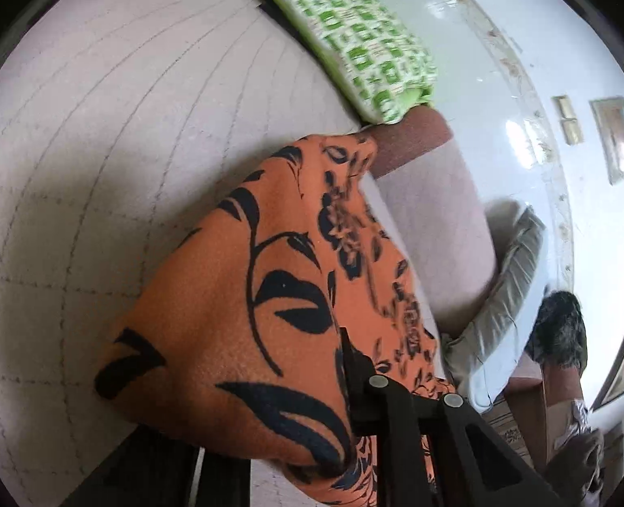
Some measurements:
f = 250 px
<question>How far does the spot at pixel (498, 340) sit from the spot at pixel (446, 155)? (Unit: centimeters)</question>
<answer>Approximately 46 cm</answer>
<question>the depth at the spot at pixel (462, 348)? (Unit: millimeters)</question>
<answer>Approximately 492 mm</answer>
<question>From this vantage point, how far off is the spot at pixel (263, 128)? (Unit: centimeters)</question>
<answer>Approximately 20 cm</answer>
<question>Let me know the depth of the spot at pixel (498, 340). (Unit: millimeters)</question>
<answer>Approximately 460 mm</answer>
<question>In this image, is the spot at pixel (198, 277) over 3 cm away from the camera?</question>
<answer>Yes</answer>
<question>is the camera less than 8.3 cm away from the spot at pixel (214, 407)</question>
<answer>Yes</answer>
